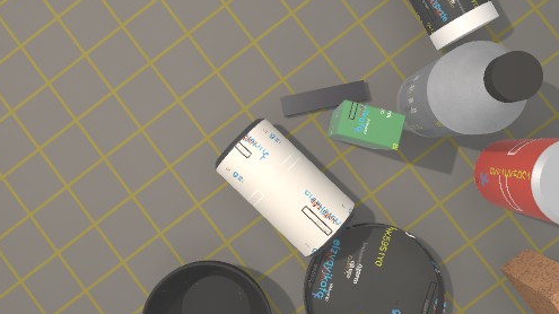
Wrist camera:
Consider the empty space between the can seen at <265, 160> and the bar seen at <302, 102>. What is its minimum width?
About 1.9 cm
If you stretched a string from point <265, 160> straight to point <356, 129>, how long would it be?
About 9.3 cm
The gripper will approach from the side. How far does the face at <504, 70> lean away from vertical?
About 90 deg
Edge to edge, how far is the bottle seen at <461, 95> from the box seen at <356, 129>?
About 2.1 cm
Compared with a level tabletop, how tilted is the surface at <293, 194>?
About 4 deg
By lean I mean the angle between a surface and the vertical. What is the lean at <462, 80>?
About 29 deg
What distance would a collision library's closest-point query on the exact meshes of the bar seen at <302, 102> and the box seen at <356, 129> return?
About 0.4 cm
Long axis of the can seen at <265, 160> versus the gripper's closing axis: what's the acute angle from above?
About 43 deg
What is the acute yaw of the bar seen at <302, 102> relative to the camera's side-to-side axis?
About 12 deg
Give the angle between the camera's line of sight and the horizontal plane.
About 88 deg
